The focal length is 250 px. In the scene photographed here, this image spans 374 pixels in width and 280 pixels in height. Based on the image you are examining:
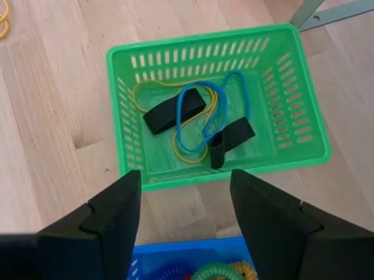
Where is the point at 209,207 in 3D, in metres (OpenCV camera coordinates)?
(0.020, 0.061, 0.234)

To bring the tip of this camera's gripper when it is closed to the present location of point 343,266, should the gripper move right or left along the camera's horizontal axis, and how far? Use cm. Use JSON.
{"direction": "right", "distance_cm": 2.9}

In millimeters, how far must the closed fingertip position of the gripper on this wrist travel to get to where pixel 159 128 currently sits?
122

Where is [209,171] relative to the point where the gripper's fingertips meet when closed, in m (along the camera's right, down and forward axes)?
(0.016, 0.008, 0.100)

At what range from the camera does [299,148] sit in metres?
0.218

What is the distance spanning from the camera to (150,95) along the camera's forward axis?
24.5cm

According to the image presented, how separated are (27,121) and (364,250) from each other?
0.265 meters

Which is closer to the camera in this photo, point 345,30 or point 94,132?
point 94,132

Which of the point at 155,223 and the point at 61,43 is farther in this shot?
the point at 61,43

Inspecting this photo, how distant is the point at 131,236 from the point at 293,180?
0.200 meters

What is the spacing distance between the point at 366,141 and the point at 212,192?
160 mm

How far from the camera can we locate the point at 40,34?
250mm

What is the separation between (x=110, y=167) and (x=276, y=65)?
0.177 metres

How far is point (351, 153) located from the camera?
256 mm

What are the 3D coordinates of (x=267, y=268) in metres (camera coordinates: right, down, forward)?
(0.025, 0.040, 0.081)

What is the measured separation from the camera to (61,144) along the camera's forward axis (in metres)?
0.231

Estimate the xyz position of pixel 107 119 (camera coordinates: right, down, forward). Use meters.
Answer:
(-0.078, -0.020, 0.240)

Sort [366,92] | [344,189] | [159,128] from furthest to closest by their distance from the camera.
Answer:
[366,92], [344,189], [159,128]

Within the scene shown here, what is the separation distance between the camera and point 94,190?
227mm

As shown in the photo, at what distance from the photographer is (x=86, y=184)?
22.7cm

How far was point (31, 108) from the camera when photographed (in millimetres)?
235

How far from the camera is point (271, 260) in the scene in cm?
7.8

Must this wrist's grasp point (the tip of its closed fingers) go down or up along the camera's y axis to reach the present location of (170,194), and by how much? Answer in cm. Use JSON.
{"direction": "down", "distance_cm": 3.2}

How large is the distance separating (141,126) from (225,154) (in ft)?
0.274

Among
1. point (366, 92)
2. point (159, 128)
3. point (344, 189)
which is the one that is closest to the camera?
point (159, 128)

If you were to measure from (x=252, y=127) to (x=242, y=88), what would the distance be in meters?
0.041

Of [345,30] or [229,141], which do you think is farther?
[345,30]
